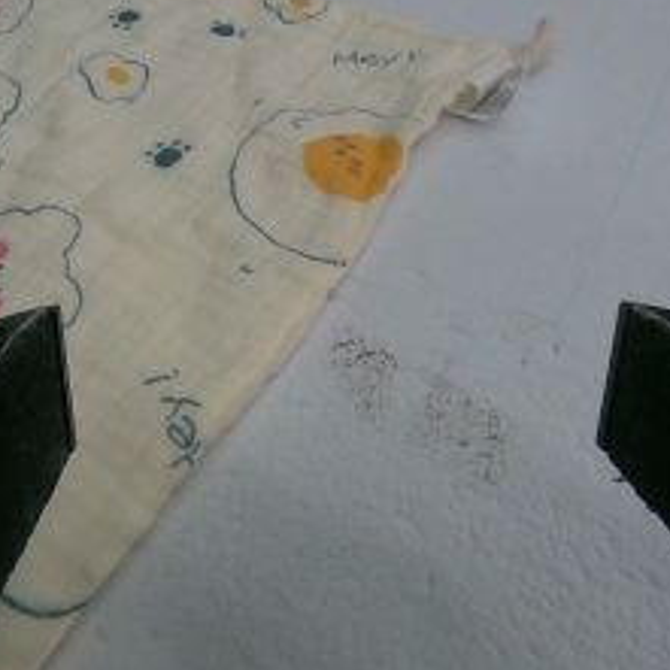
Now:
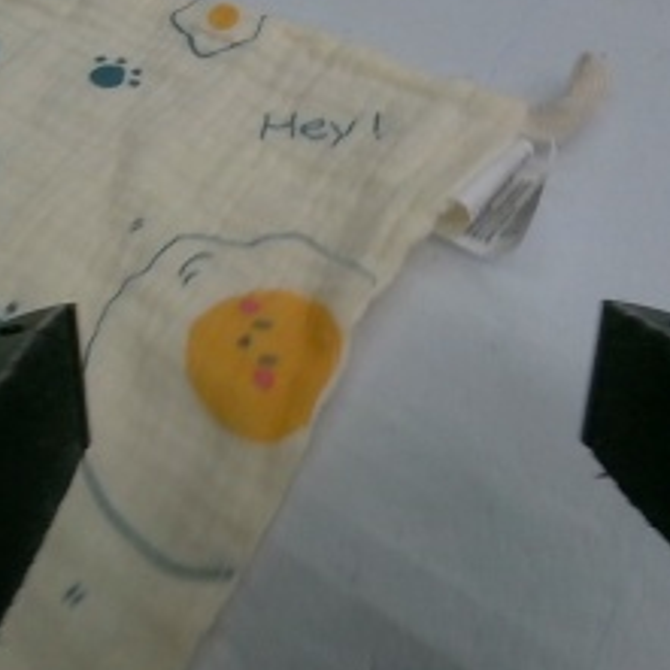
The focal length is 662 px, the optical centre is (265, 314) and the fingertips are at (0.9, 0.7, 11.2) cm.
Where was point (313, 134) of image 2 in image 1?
[369, 62]
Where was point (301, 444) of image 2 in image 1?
[382, 200]
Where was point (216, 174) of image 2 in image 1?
[306, 80]
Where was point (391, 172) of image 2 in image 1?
[424, 75]
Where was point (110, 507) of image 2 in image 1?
[263, 232]
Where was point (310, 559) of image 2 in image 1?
[395, 254]
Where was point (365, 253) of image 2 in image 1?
[414, 110]
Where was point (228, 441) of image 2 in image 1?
[336, 200]
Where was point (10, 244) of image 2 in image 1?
[170, 112]
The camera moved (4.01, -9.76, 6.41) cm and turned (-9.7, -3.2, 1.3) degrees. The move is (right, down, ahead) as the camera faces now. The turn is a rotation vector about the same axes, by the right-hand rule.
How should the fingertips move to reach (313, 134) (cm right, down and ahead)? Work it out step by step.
In image 1: (369, 62)
Lens distortion: small
Without the rotation = (369, 62) rotated by (9.7, 3.2, -1.3) degrees = (410, -83)
Disparity in y = -83 − 134 = -217 px
Pixels from centre = -83 − 314 = -397 px
Depth = (focal length × move down − pixels from centre × move ahead) ÷ disparity = (662 × (-9.76) − (-397) × 6.41) ÷ (-217) = (-6461.12 − (-2544.77)) ÷ (-217) = -3916.35 ÷ (-217) = 18.0 cm
Right of the camera = (x − centre x) × depth ÷ focal length = (313 − 265) × 18.0 ÷ 662 = 1.3 cm
Down from the camera = (y − centre y) × depth ÷ focal length = (134 − 314) × 18.0 ÷ 662 = -4.9 cm
Offset = (right, down, depth) − fingertips = (1.3, -4.9, 18.0) − (0.9, 0.7, 11.2) = (0.4, -5.6, 6.8) cm
Between the fingers? no
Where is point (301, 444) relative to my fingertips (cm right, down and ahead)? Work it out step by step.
In image 1: (382, 200)
Lens distortion: small
Without the rotation = (382, 200) rotated by (9.7, 3.2, -1.3) degrees = (423, 75)
Disparity in y = 75 − 444 = -369 px
Pixels from centre = 75 − 314 = -239 px
Depth = (focal length × move down − pixels from centre × move ahead) ÷ disparity = (662 × (-9.76) − (-239) × 6.41) ÷ (-369) = (-6461.12 − (-1531.99)) ÷ (-369) = -4929.13 ÷ (-369) = 13.4 cm
Right of the camera = (x − centre x) × depth ÷ focal length = (301 − 265) × 13.4 ÷ 662 = 0.7 cm
Down from the camera = (y − centre y) × depth ÷ focal length = (444 − 314) × 13.4 ÷ 662 = 2.6 cm
Offset = (right, down, depth) − fingertips = (0.7, 2.6, 13.4) − (0.9, 0.7, 11.2) = (-0.2, 1.9, 2.2) cm
Between the fingers? no
